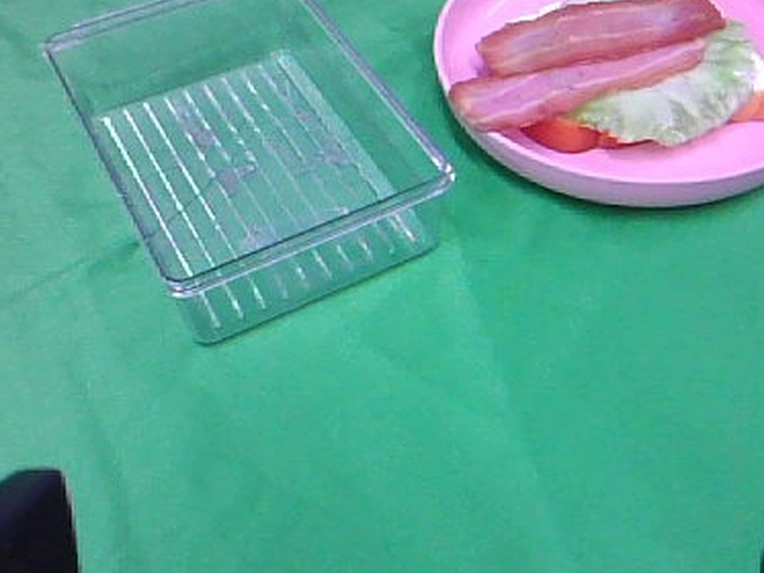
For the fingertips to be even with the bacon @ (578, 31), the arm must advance 16.9 inches.
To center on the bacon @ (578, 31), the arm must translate right.
